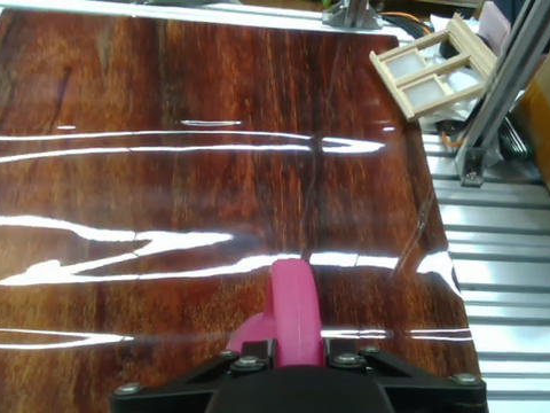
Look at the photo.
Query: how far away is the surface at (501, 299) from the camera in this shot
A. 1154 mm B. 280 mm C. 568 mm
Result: C.
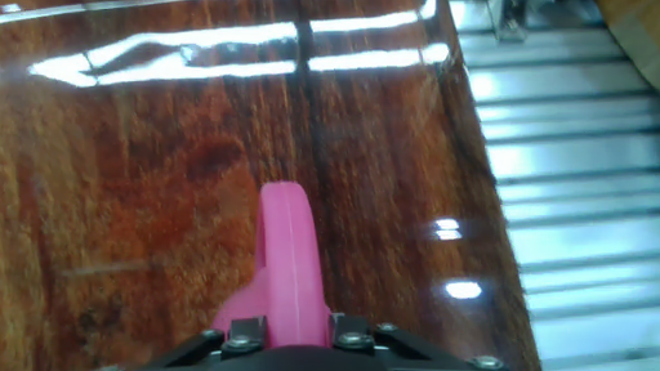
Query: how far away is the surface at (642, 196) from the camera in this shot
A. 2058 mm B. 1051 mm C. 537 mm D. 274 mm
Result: C.
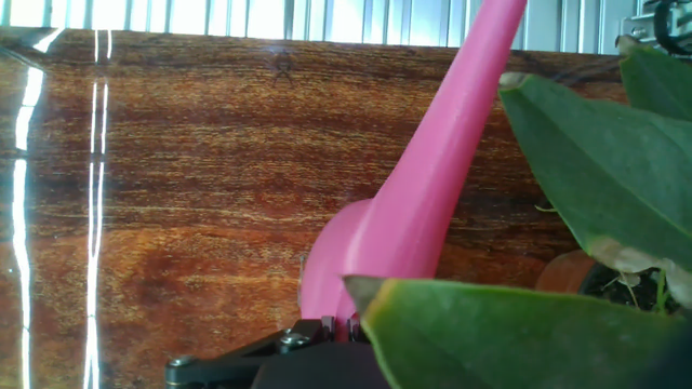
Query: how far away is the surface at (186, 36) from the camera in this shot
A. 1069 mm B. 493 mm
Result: B.
